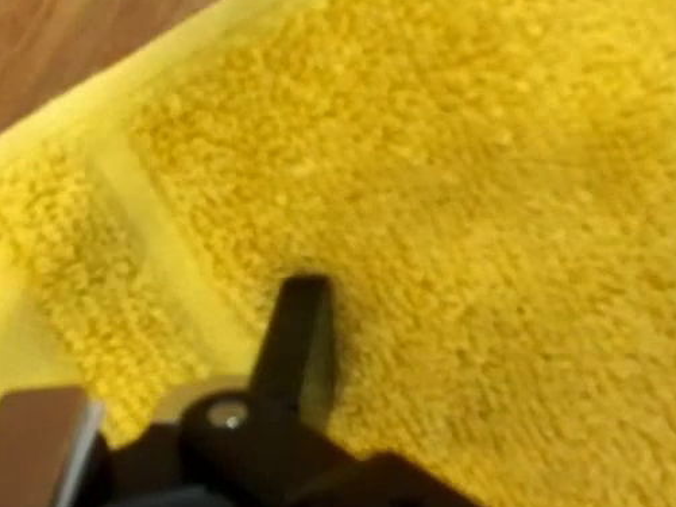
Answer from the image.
**Depth estimate for the yellow towel at pixel column 539, row 109, please. Tell me briefly.**
Looks like 15.7 centimetres.

**Which is farther away in this picture, the spot at pixel column 555, row 324 or the spot at pixel column 275, row 405? Answer in a sentence.**
It's the spot at pixel column 555, row 324.

**how far away is the spot at pixel column 464, row 171 from the camera in this shot
Answer in a sentence.**
The spot at pixel column 464, row 171 sits about 16.1 centimetres away.

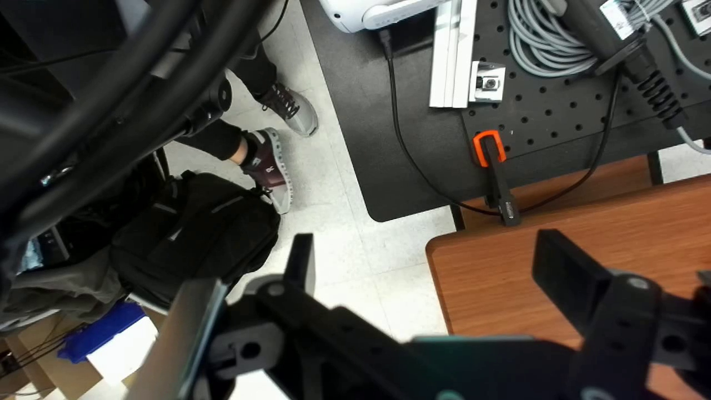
**Depth estimate for the table at pixel column 500, row 278, please. Tell me briefly.**
Looks like 47.0 centimetres.

**Which is farther away in this picture, the spot at pixel column 617, row 46 or the spot at pixel column 368, row 164? Answer in a sentence.**
It's the spot at pixel column 368, row 164.

**how far away is the spot at pixel column 458, row 133 from the camera in this shot
Answer in a sentence.**
The spot at pixel column 458, row 133 sits about 48.0 centimetres away.

